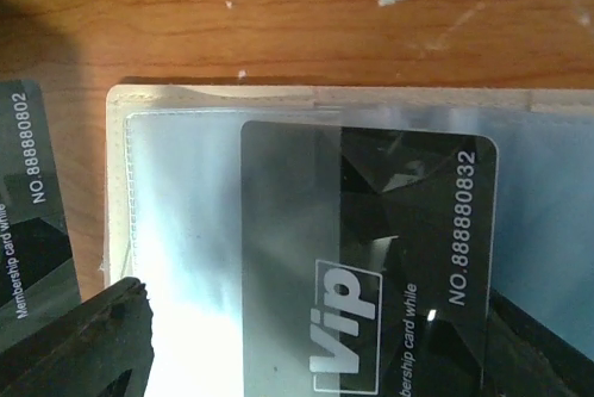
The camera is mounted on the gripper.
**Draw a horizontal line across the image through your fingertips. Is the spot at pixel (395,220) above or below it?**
The spot at pixel (395,220) appears above the fingertips in the image.

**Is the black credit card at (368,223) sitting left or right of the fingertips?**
My answer: right.

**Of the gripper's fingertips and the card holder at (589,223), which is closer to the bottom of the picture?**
The gripper's fingertips are closer to the bottom edge than the card holder at (589,223).

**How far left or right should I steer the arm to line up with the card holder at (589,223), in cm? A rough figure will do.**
Roughly 5 cm right for the card holder at (589,223).

